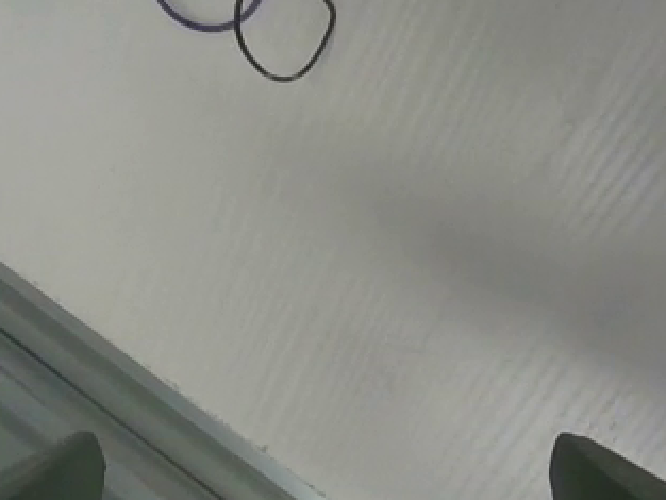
Prompt: distance camera the surface at (645, 332)
In cm, please. Tell me briefly.
Response: The z-distance from the camera to the surface at (645, 332) is 21.8 cm.

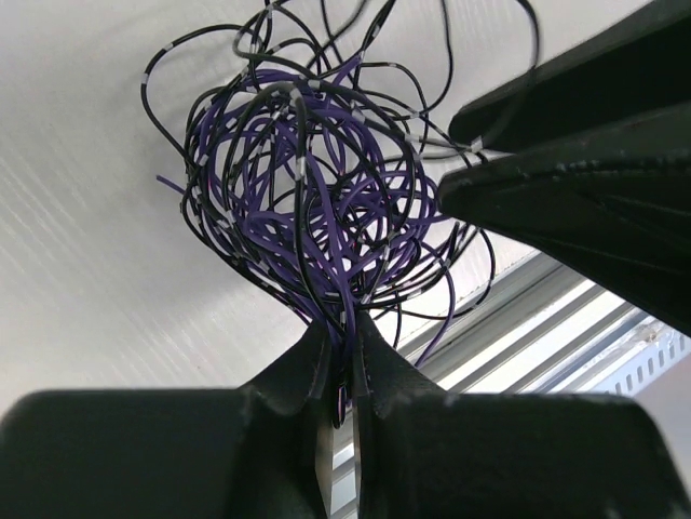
Prompt: distance camera the surface at (522, 275)
In cm, please. Tell me briefly.
Response: The z-distance from the camera to the surface at (522, 275) is 24.7 cm.

